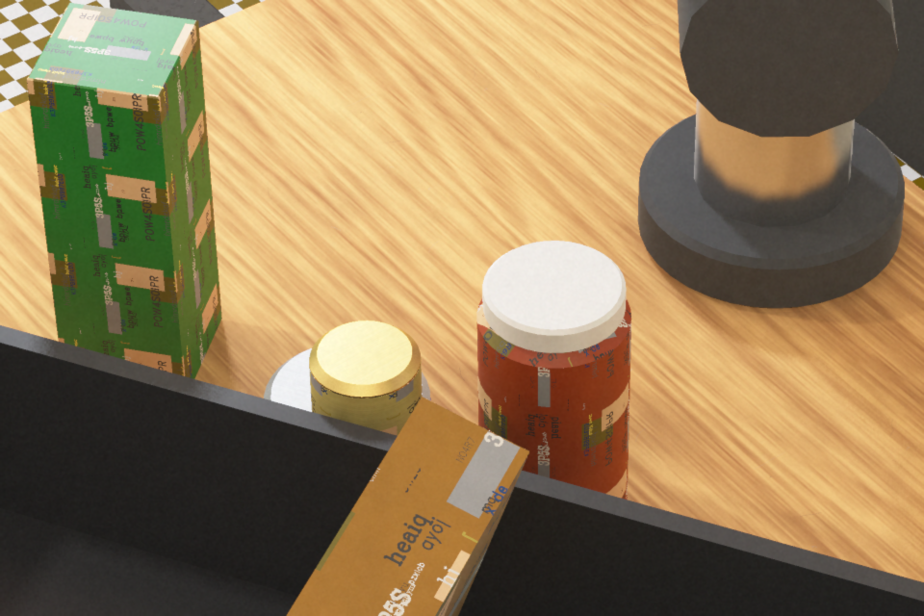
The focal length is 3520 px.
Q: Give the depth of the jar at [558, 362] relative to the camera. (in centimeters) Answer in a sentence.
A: The jar at [558, 362] appears at a camera distance of 166 cm.
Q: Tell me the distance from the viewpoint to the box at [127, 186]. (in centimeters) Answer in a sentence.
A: Looking through the camera, the box at [127, 186] is about 175 cm away.
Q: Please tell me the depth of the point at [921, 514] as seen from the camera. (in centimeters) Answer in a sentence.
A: Judging by eye, the point at [921, 514] is 177 cm from the camera.
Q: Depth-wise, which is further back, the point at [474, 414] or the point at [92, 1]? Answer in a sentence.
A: Of the point at [474, 414] and the point at [92, 1], the more distant from the viewpoint is the point at [92, 1].
